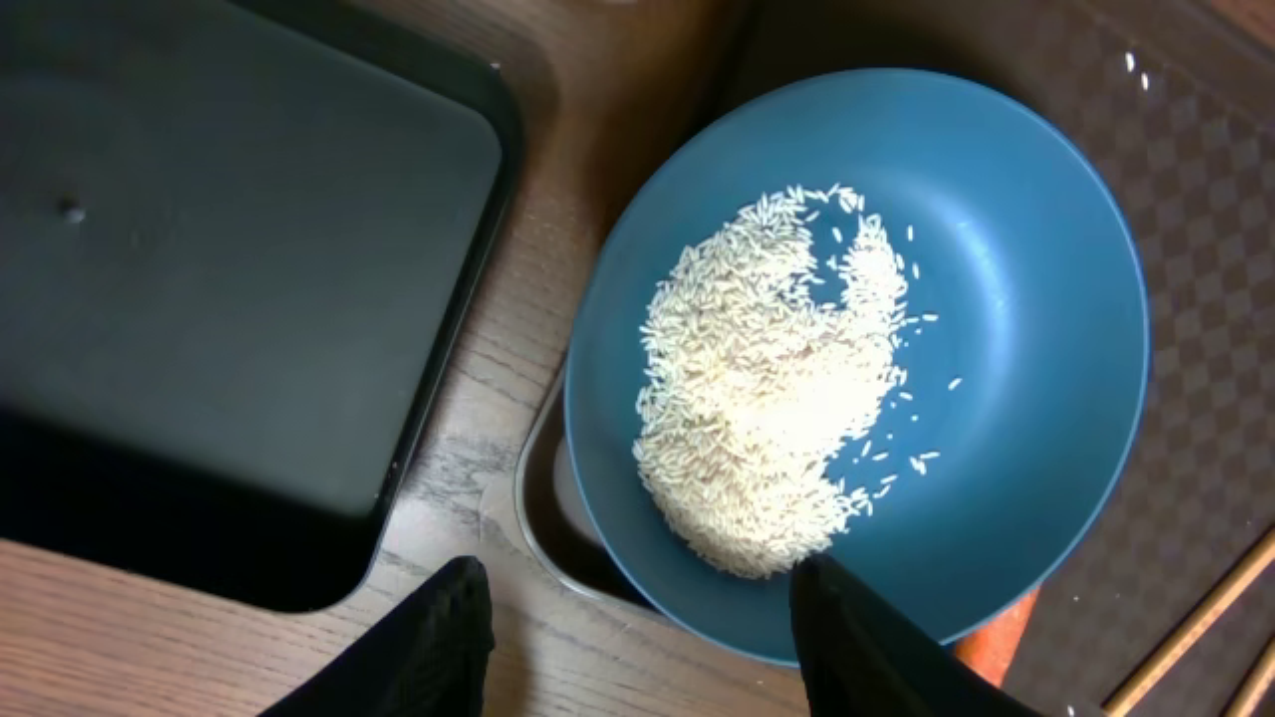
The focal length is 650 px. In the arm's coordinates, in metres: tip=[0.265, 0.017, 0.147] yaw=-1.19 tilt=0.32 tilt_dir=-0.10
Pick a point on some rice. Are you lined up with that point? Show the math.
Rice: at (771, 375)
Where the gripper would land: (585, 406)
Offset right in the picture ≈ 0.074 m
Offset up in the picture ≈ 0.002 m
Picture right, in the arm's axes = (cos(yaw), sin(yaw)) = (cos(-1.19), sin(-1.19)) = (0.372, -0.928)
Picture up, in the arm's axes = (-sin(yaw), cos(yaw)) = (0.928, 0.372)
Move = offset right * picture right + offset up * picture up = 0.074 * (0.372, -0.928) + 0.002 * (0.928, 0.372) = (0.029, -0.068) m
New position = tip + move = (0.265, 0.017) + (0.029, -0.068) = (0.294, -0.051) m
Distance to move = sqrt(0.029^2 + (-0.068)^2) = 0.074 m
Lined up (within 0.02 m)? 0.074 >= 0.02, so no
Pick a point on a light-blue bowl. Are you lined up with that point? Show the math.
Light-blue bowl: at (959, 162)
Where the gripper would land: (585, 406)
Offset right in the picture ≈ 0.130 m
Offset up in the picture ≈ 0.080 m
Picture right, in the arm's axes = (cos(yaw), sin(yaw)) = (cos(-1.19), sin(-1.19)) = (0.372, -0.928)
Picture up, in the arm's axes = (-sin(yaw), cos(yaw)) = (0.928, 0.372)
Move = offset right * picture right + offset up * picture up = 0.130 * (0.372, -0.928) + 0.080 * (0.928, 0.372) = (0.123, -0.091) m
New position = tip + move = (0.265, 0.017) + (0.123, -0.091) = (0.388, -0.074) m
Distance to move = sqrt(0.123^2 + (-0.091)^2) = 0.153 m
Lined up (within 0.02 m)? 0.153 >= 0.02, so no
